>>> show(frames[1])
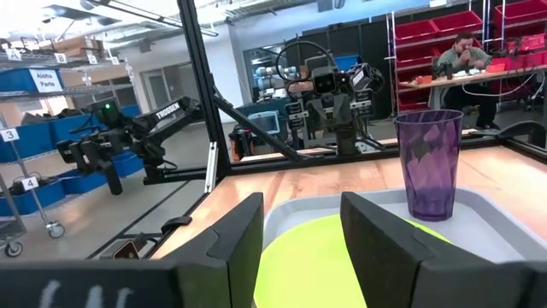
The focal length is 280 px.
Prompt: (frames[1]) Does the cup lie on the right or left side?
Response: right

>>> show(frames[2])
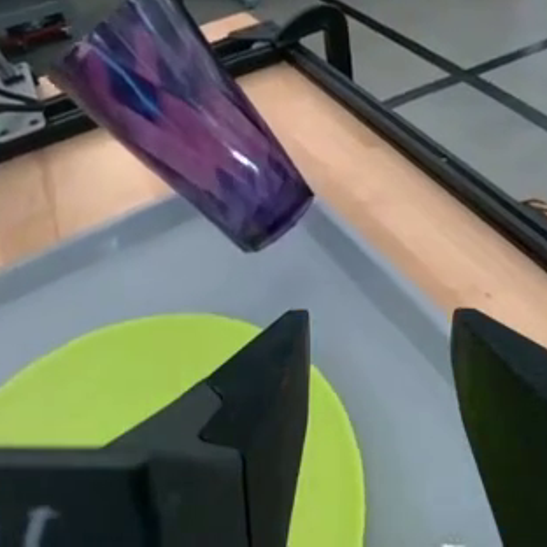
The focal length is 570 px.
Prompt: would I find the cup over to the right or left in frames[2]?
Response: left

